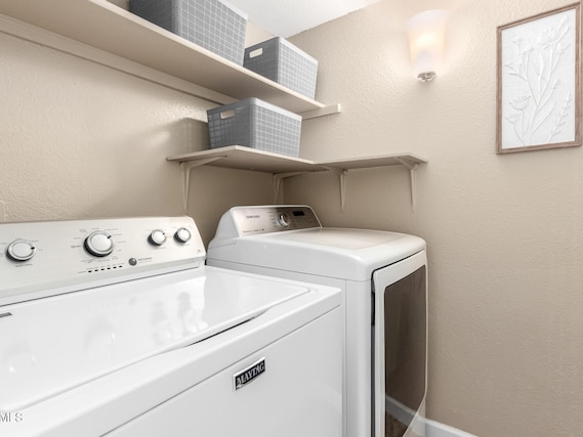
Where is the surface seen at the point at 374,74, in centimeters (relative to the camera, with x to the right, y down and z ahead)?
(46, -81, 190)

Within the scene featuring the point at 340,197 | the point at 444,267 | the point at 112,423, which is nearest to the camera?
the point at 112,423

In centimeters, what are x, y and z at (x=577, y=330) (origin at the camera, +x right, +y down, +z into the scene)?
(119, 46, 144)

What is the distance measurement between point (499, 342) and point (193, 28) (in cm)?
191

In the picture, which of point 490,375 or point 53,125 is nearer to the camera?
point 53,125

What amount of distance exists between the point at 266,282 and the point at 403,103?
131cm

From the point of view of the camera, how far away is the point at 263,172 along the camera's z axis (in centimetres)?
215

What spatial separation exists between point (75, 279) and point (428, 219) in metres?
1.57

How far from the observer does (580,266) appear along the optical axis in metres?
1.43

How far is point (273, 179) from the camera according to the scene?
2241mm

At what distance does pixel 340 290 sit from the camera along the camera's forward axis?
1.00 metres

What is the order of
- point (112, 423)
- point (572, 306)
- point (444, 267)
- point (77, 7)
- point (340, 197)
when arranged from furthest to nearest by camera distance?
point (340, 197) > point (444, 267) > point (572, 306) > point (77, 7) > point (112, 423)

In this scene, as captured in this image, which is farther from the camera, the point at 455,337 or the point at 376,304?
the point at 455,337

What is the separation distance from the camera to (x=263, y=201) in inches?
84.5

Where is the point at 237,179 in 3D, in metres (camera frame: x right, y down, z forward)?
(-0.32, -0.23, 1.93)

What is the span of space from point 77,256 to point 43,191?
0.36 meters

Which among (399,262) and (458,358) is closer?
(399,262)

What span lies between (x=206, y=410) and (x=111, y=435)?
161mm

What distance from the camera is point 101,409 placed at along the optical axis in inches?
16.7

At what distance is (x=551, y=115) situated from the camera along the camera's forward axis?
4.76 feet

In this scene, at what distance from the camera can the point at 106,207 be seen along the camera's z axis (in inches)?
50.9

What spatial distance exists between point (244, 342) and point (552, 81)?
1.65 m

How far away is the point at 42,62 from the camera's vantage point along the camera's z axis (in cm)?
112
